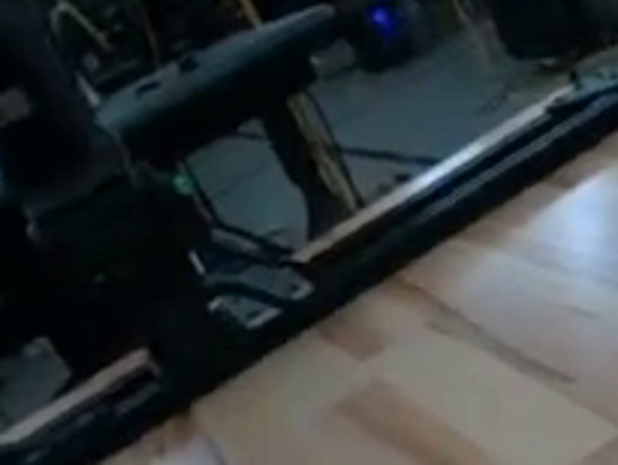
Of the surface at 616,330 and the surface at 309,354, nearest the camera position is the surface at 616,330.
Measured point to point, the surface at 339,336 and the surface at 390,209 are fifteen centimetres apart.
The surface at 275,40 has a depth from the camera of one hundred four centimetres.
From where the picture was taken, the surface at 390,209 is about seventy-three centimetres away.
The actual distance between the surface at 152,146 and the surface at 309,354 is close to forty-four centimetres.
